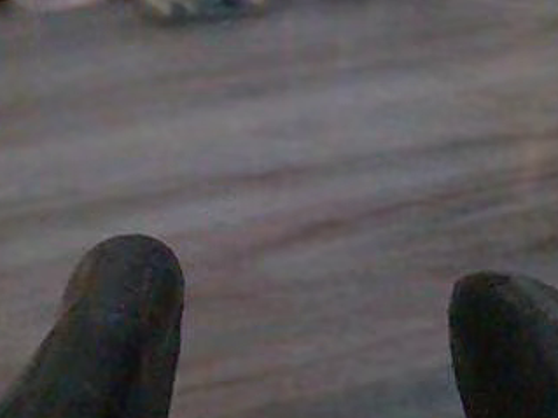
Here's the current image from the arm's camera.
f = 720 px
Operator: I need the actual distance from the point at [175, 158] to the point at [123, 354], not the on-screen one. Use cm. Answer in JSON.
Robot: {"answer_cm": 22.3}
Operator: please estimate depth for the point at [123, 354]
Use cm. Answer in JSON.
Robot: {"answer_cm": 7.1}
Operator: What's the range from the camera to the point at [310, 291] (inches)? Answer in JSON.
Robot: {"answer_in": 8.4}
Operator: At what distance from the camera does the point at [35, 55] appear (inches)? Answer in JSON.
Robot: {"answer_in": 15.7}
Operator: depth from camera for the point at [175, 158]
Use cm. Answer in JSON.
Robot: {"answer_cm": 28.9}
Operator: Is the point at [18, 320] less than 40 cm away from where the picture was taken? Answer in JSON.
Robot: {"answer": true}
